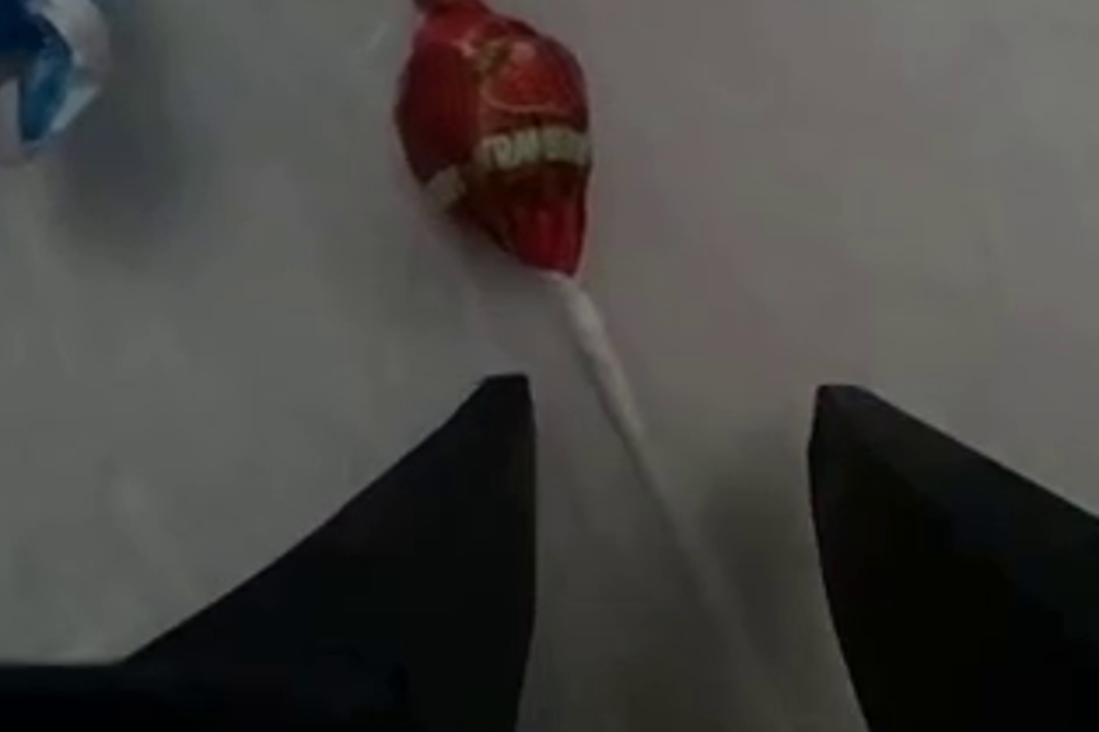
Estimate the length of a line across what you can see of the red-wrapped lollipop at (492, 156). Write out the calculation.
Real size ≈ 1.7 cm
Edge pixels: (412, 168), (589, 142)
Size in the image = √((589 − 412)² + (168 − 142)²) = 179 px
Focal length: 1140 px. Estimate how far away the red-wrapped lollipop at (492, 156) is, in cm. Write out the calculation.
Distance from the camera = focal length × real size / size in the image = 1140 × 1.7 / 179 = 10.8 cm
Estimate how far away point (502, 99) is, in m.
0.106
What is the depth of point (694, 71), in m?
0.128
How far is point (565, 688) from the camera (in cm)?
10.3
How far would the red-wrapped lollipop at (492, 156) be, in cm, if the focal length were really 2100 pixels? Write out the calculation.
Distance from the camera = focal length × real size / size in the image = 2100 × 1.7 / 179 = 19.9 cm
